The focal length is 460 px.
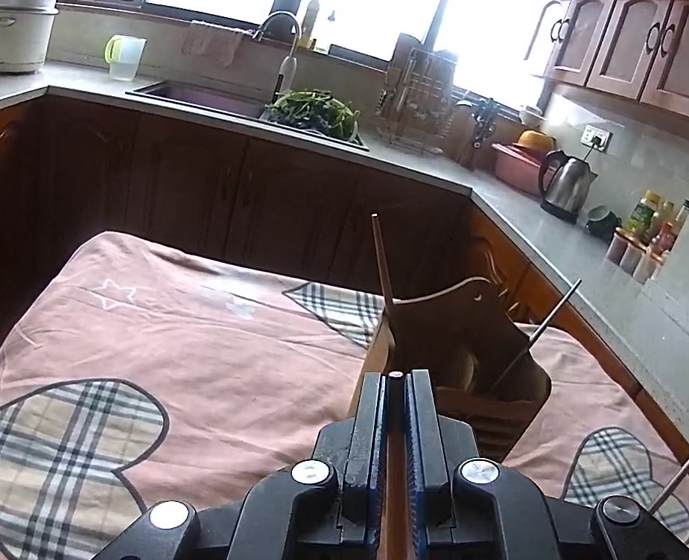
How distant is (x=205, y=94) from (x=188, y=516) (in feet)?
5.85

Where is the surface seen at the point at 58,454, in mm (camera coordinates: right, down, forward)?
(-228, 136, 292)

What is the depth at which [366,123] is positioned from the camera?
1.74 m

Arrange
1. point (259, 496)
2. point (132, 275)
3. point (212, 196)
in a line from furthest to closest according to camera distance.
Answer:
1. point (212, 196)
2. point (132, 275)
3. point (259, 496)

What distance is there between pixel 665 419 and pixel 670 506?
19.4cm

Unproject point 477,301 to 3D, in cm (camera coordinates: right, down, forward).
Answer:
(11.2, 1.8, 37.9)

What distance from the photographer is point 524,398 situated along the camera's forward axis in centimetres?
36.5

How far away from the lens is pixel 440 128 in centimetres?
168.6

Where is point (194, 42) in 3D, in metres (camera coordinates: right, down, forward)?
(-0.615, -0.927, 1.586)

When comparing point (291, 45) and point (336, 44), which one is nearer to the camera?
point (291, 45)

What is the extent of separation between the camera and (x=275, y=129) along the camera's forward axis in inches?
50.72

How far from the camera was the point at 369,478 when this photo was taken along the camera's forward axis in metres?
0.08

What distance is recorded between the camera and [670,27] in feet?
2.96

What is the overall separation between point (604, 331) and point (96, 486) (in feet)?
2.62

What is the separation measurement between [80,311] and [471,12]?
2050mm

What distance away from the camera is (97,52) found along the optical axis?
1.56m

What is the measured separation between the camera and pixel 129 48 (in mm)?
1394

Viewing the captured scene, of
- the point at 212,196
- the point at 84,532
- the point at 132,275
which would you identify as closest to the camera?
the point at 84,532

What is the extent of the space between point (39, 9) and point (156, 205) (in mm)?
829

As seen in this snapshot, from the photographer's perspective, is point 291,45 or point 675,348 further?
point 291,45

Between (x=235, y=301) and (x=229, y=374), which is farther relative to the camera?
(x=235, y=301)

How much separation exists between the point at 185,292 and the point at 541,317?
75.1cm

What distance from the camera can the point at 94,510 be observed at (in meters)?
0.26
